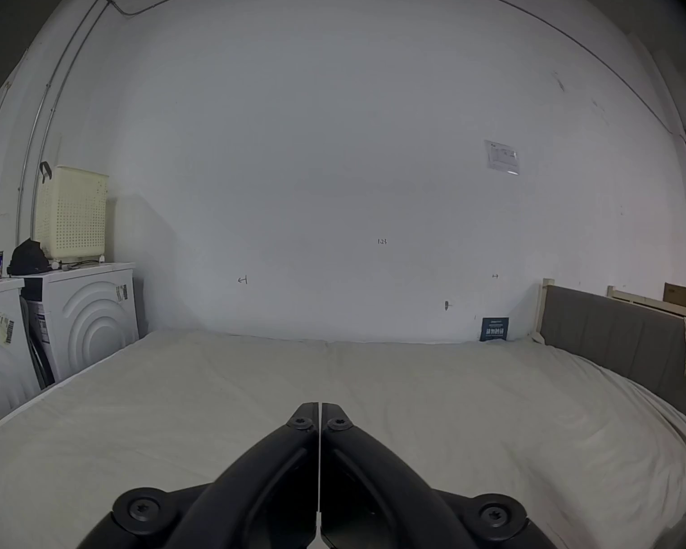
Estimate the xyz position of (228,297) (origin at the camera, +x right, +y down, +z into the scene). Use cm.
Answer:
(-54.9, 10.7, 114.7)

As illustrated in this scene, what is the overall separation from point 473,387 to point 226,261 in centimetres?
114.2

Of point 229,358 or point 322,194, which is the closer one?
point 229,358

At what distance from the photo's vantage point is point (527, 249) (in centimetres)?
117.1

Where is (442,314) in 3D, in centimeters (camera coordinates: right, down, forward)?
(48.7, 18.7, 118.1)

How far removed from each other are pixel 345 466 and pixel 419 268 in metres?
1.156

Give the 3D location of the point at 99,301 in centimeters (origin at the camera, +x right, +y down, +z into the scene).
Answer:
(-103.7, 9.5, 75.7)

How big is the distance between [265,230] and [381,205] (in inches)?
21.25

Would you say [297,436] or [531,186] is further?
[531,186]

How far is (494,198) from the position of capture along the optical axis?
1147 mm

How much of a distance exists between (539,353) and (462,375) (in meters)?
0.501

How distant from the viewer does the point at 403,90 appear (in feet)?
3.564

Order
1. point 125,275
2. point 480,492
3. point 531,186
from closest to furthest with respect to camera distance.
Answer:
point 480,492 → point 125,275 → point 531,186

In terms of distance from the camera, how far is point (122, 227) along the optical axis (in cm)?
110.1

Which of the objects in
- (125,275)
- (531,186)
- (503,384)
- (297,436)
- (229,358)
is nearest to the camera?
(297,436)

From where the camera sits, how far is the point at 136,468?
10.60 inches

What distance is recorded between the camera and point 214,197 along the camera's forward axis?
3.640ft

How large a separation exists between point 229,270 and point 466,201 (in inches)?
46.87

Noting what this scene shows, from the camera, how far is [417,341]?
1187 mm

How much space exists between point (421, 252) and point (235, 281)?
88.0 cm

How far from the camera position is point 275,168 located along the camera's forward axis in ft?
3.636

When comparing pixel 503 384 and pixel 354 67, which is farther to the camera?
pixel 354 67

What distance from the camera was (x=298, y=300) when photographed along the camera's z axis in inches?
45.51
